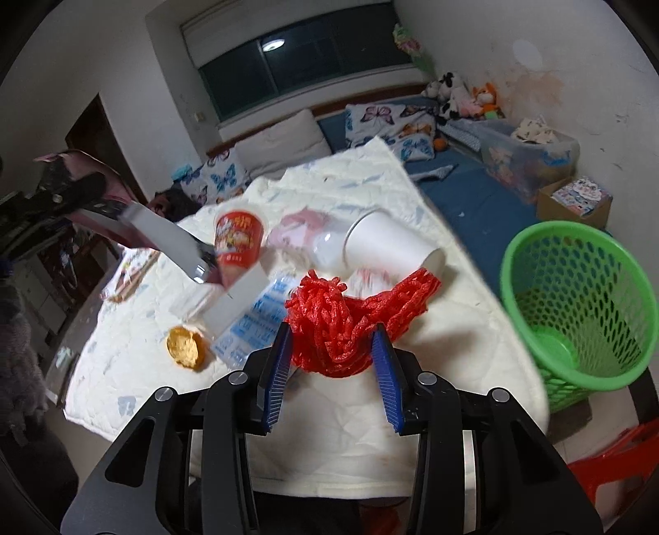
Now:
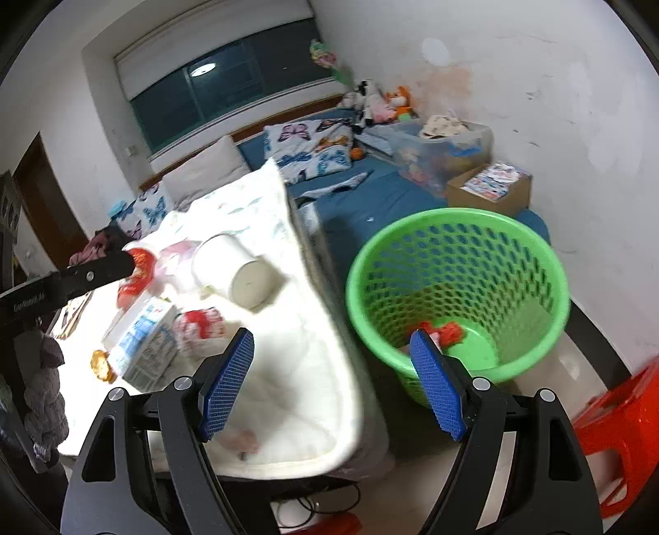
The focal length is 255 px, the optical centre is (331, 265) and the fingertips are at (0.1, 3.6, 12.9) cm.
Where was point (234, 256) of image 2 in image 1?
[405, 238]
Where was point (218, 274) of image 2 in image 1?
[381, 255]
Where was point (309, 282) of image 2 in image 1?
[479, 277]
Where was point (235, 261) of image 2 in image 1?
[408, 244]
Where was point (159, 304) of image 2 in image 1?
[292, 283]
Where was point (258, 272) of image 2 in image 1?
[439, 261]
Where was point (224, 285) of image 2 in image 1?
[402, 269]
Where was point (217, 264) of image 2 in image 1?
[380, 243]
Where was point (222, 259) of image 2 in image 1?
[385, 238]
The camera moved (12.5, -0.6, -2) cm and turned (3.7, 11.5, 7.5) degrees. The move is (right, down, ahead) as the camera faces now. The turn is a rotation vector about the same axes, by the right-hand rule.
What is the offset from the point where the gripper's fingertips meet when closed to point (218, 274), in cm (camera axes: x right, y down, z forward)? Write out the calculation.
Match in image 1: (381, 255)
Lens distortion: too large to triangulate
Estimated depth ≈ 24.2 cm
Right of the camera ≈ -11.6 cm
Down from the camera ≈ 0.9 cm
Offset = (right, down, depth) − fingertips = (-11.6, 0.9, 24.2) − (0.1, 3.6, 12.9) = (-11.7, -2.7, 11.3) cm
Between the fingers? no
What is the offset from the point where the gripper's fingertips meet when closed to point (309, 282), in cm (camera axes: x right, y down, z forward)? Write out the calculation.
Match in image 1: (479, 277)
Lens distortion: too large to triangulate
Estimated depth ≈ 26.7 cm
Right of the camera = (x − centre x) × depth / focal length = (309 − 331) × 26.7 / 255 = -2.3 cm
Down from the camera = (y − centre y) × depth / focal length = (282 − 265) × 26.7 / 255 = 1.8 cm
Offset = (right, down, depth) − fingertips = (-2.3, 1.8, 26.7) − (0.1, 3.6, 12.9) = (-2.4, -1.8, 13.8) cm
Between the fingers? no
